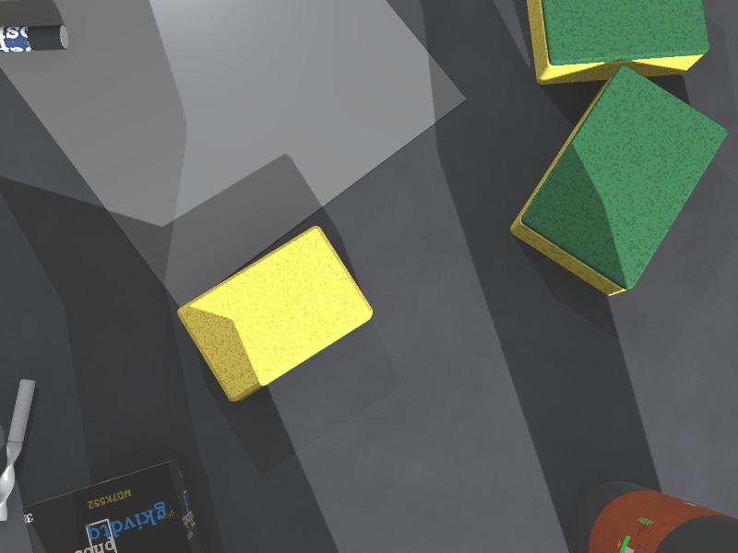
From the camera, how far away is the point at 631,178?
1.390 ft

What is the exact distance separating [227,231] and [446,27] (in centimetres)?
18.1

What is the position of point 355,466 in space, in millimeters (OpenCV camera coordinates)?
(-7, 106, 431)

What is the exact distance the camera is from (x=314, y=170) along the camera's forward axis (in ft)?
1.49

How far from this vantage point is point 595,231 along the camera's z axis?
419 mm

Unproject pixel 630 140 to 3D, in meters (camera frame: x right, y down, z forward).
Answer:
(0.144, -0.075, 0.427)

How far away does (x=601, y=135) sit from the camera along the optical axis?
42.7cm

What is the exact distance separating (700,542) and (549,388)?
0.498 feet

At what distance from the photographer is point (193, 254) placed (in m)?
0.44

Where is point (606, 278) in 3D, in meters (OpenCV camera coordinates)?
(0.130, 0.001, 0.423)

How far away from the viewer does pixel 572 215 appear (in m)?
0.42

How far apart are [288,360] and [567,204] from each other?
0.17m

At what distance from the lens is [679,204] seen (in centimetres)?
42.3

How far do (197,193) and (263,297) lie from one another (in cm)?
8.3

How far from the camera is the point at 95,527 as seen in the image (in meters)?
0.40

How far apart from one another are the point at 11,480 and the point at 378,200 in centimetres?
25.5

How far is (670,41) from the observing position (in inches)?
17.13

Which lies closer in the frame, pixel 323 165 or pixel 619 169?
pixel 619 169

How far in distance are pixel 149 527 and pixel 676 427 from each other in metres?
0.29
